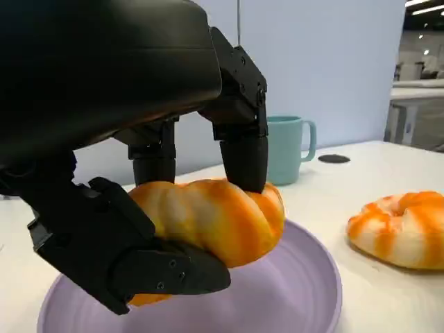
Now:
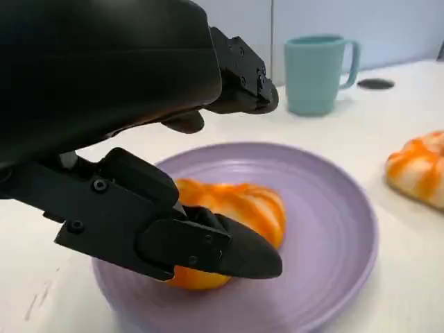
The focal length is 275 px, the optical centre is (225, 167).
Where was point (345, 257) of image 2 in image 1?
[312, 315]
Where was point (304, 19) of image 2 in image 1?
[268, 103]
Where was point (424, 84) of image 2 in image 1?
[374, 160]
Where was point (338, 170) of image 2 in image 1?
[302, 229]
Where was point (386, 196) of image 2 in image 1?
[349, 256]
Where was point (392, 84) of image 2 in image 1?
[348, 159]
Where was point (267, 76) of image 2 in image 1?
hidden
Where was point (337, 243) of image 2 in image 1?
[304, 301]
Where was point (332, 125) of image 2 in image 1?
[297, 193]
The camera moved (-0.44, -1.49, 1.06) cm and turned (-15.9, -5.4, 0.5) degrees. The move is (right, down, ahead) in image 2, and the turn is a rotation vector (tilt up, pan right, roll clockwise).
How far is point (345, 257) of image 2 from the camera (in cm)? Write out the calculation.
Match in image 1: (312, 315)
Lens distortion: small
Without the rotation = (312, 315) rotated by (15.9, 5.4, -0.5) degrees = (332, 230)
Parallax in y = 230 - 257 = -27 px
Pixels from centre = 230 - 167 = 63 px
Depth = (focal length * move down - pixels from centre * move ahead) / parallax = (275 * (-1.49) - 63 * 1.06) / (-27) = (-409.75 - 66.78) / (-27) = -476.53 / (-27) = 17.6 cm
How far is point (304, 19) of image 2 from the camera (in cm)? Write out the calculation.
Match in image 1: (268, 103)
Lens distortion: small
Without the rotation = (268, 103) rotated by (15.9, 5.4, -0.5) degrees = (301, 11)
Parallax in y = 11 - 19 = -8 px, too small to triangulate
Estimated depth: about 46.4 cm
